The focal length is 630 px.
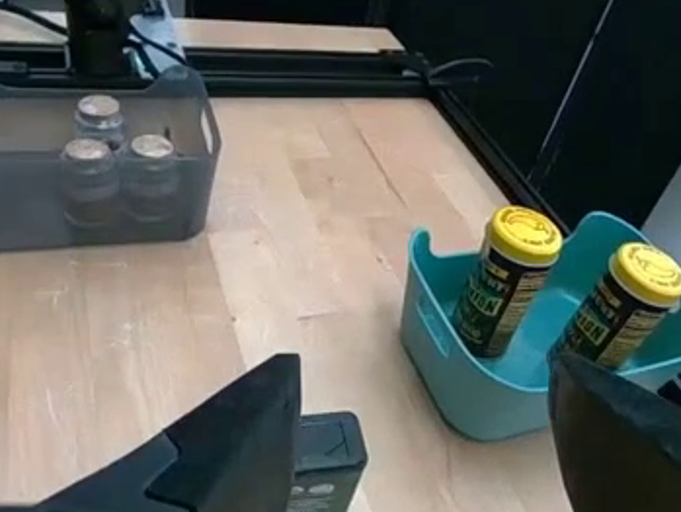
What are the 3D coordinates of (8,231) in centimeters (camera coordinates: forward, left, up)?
(44.6, 23.0, 1.7)

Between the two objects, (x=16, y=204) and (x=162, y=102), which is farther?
(x=162, y=102)

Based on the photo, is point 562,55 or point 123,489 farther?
point 562,55

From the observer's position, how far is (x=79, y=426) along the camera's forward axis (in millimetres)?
368

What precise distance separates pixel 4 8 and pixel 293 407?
0.762 m

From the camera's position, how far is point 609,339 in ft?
1.376

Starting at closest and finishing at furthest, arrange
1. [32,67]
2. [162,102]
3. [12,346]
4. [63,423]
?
1. [63,423]
2. [12,346]
3. [162,102]
4. [32,67]

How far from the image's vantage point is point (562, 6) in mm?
1444

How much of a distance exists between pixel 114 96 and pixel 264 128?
0.514ft

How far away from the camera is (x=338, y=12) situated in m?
1.411

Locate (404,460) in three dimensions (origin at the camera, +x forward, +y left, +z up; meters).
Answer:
(0.390, -0.040, -0.127)

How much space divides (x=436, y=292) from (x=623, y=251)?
0.134 meters

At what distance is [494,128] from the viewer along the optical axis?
1.629m

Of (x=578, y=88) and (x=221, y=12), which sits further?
(x=578, y=88)

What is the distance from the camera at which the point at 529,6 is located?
142.3 centimetres

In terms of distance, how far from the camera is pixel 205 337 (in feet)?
1.424

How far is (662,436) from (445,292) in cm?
40.4

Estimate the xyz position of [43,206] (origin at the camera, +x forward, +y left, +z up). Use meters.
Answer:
(0.445, 0.205, 0.034)

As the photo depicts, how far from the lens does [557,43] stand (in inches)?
59.34

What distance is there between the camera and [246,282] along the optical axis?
0.479 meters

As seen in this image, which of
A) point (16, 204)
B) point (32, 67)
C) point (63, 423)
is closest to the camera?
point (63, 423)

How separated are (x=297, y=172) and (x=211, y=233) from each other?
4.77 inches

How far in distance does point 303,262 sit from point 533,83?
1.253 meters
